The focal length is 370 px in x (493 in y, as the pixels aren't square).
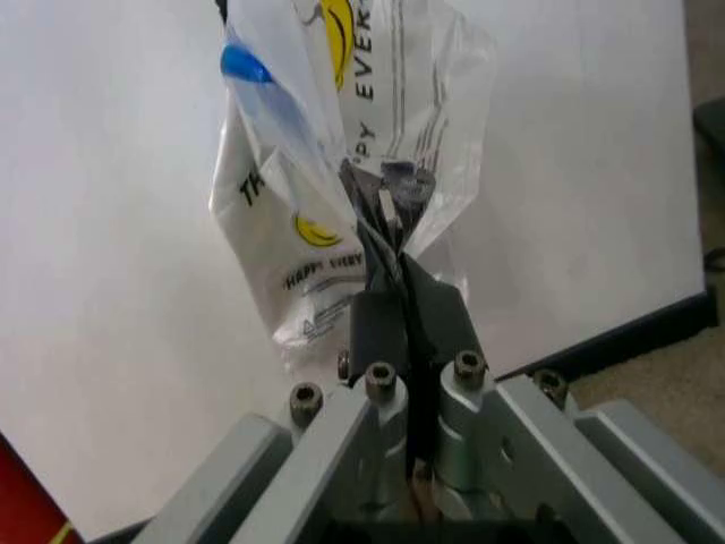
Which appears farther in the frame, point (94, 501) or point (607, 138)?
point (94, 501)

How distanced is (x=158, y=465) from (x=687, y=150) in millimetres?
984

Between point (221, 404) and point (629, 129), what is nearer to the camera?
point (629, 129)

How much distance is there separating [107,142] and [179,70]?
149 millimetres

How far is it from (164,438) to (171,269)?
0.929 feet

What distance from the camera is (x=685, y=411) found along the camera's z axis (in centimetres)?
49.5

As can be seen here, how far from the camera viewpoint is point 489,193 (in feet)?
1.732

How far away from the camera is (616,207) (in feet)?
1.706

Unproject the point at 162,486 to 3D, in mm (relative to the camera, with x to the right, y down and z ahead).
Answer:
(-407, 328, 763)

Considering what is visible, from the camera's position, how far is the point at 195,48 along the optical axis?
1.627 feet

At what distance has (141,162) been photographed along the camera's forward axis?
1.811ft

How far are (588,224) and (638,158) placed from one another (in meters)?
0.088

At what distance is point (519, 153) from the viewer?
508mm

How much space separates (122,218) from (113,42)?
0.194 meters

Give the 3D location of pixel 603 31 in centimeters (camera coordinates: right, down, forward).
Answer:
(30.9, -23.2, 45.5)

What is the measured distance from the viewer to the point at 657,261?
54.0 cm

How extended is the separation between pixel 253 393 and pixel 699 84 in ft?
2.474

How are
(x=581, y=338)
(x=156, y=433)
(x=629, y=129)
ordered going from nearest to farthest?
(x=629, y=129) < (x=581, y=338) < (x=156, y=433)

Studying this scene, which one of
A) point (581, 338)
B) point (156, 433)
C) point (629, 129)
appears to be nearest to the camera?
point (629, 129)

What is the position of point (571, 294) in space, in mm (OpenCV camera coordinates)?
(332, 19, 566)

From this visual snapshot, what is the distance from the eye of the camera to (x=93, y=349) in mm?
669

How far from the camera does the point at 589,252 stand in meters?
0.543

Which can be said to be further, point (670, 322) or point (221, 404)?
point (221, 404)
